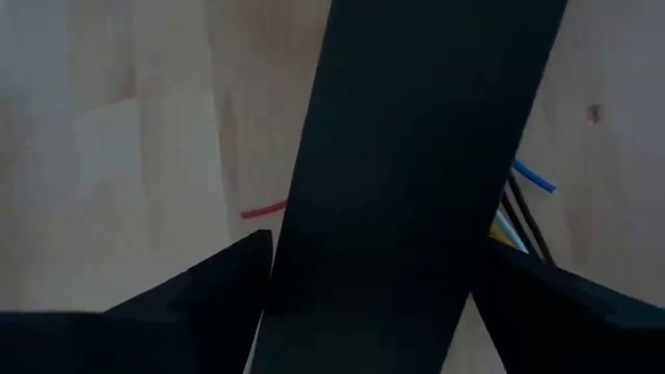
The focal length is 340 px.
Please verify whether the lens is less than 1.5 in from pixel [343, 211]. No.
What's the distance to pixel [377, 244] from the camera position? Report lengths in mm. Approx. 83 mm.
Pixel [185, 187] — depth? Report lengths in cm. Approx. 16.6 cm.
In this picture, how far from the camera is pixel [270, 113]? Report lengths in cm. Approx. 15.8 cm.
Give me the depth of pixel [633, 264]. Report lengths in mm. Approx. 116 mm.
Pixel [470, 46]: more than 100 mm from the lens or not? No.
